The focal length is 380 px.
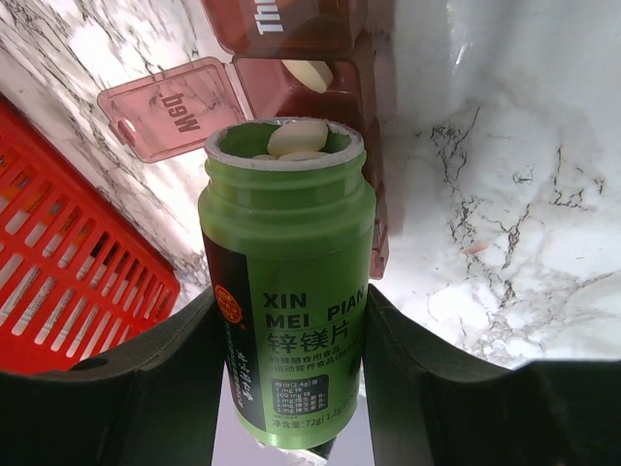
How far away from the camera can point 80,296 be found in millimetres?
284

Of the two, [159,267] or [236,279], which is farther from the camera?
[159,267]

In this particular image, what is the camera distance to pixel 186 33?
0.133 meters

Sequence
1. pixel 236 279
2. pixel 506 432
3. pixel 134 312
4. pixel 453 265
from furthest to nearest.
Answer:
pixel 134 312
pixel 453 265
pixel 236 279
pixel 506 432

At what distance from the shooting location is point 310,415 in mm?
123

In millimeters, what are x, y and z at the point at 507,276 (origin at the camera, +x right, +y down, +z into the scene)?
(93, 18, 180)

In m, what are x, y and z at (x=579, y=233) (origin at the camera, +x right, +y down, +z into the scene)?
(0.099, -0.002, 0.140)

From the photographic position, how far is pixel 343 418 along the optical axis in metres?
0.135

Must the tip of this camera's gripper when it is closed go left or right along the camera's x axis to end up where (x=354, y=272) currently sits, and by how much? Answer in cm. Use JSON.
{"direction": "right", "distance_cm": 1.8}

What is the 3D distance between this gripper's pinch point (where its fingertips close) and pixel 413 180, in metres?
0.062

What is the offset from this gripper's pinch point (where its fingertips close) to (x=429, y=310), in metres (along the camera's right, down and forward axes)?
(0.081, 0.028, 0.095)

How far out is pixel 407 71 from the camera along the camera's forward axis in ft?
0.371

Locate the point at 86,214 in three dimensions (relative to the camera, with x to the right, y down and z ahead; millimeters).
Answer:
(-169, -18, 282)

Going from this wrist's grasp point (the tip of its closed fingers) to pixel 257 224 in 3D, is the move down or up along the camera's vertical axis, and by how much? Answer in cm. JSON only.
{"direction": "up", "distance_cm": 2.2}

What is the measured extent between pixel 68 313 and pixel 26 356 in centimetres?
3.7

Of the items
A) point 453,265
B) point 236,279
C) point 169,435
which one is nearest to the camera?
point 169,435

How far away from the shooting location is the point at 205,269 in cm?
35.6

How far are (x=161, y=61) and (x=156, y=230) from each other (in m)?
0.193

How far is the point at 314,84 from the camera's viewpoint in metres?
0.101

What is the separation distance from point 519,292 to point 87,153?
27.0cm

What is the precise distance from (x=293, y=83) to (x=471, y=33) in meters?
0.048

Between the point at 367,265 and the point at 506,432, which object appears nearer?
the point at 506,432

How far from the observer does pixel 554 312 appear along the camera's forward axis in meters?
0.190

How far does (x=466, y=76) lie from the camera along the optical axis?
0.107 metres

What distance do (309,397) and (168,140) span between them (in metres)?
0.093

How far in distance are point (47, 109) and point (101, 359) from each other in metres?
0.207
